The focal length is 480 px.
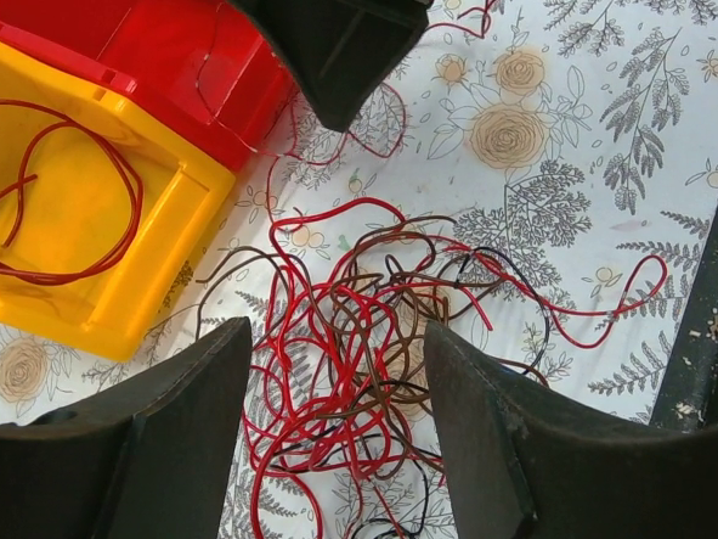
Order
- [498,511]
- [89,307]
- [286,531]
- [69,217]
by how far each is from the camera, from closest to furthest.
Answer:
[498,511]
[286,531]
[89,307]
[69,217]

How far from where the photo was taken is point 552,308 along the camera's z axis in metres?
0.241

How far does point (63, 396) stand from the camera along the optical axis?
0.918ft

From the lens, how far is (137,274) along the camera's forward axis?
246 millimetres

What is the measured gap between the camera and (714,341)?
9.07 inches

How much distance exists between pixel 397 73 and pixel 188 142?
133 millimetres

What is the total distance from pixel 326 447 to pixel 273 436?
3.0cm

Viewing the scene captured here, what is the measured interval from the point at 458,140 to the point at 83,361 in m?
0.260

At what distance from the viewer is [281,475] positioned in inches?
9.57

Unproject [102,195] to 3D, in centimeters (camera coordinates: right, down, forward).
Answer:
(-17.0, -4.9, 30.8)

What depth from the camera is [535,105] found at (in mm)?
270

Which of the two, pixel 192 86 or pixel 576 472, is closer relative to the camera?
pixel 576 472

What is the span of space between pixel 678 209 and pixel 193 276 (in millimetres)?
265

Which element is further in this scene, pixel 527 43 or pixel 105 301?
pixel 527 43

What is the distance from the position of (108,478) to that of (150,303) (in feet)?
0.685

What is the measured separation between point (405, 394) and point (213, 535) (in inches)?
5.71

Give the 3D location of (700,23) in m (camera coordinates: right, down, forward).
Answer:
(0.185, -0.133, 0.264)

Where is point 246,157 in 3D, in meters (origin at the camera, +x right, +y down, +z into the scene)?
(-0.064, -0.063, 0.268)

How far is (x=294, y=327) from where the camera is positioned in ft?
0.866

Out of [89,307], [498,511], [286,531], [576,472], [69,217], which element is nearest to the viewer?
[576,472]

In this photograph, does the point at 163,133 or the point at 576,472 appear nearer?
the point at 576,472

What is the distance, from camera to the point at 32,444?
44 mm

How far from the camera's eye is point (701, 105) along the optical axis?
253 mm
